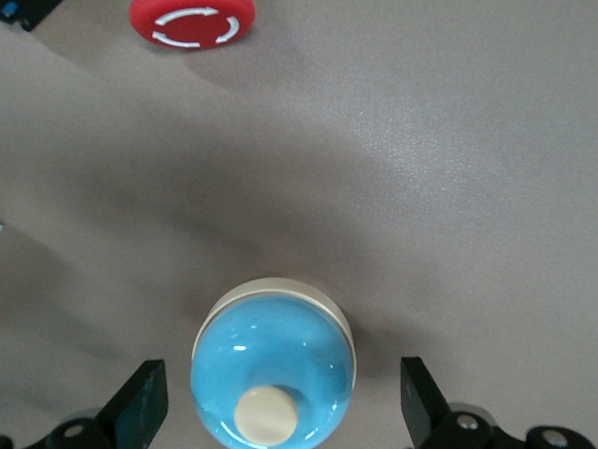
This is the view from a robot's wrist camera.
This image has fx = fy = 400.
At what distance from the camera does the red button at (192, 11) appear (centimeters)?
11.7 centimeters.
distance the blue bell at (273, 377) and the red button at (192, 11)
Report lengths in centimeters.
11.3 centimeters.
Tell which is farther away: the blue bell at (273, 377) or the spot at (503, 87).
The spot at (503, 87).
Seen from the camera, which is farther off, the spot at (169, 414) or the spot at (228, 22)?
The spot at (169, 414).
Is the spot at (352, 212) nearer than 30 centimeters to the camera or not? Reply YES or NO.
YES.
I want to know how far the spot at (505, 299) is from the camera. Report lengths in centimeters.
15.7 centimeters.
